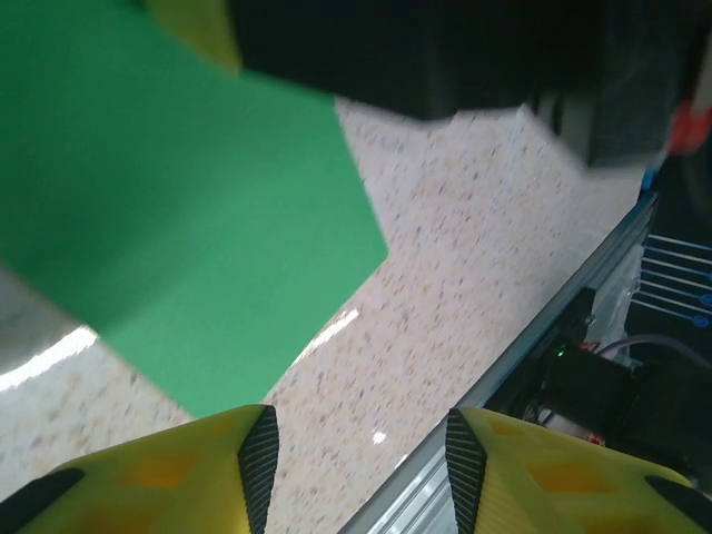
Question: Should the arm shift up or down, in the image from its camera, to be aimed at the paper at pixel (188,245)?
Answer: up

Question: what's the forward distance to the paper at pixel (188,245) from the fingertips along the gripper's pointing direction
[inches]
Answer: approx. 1.5 in

Question: What left-right shift would put the TCP in line with the paper at pixel (188,245) (inches)?
Answer: 1.9 in left

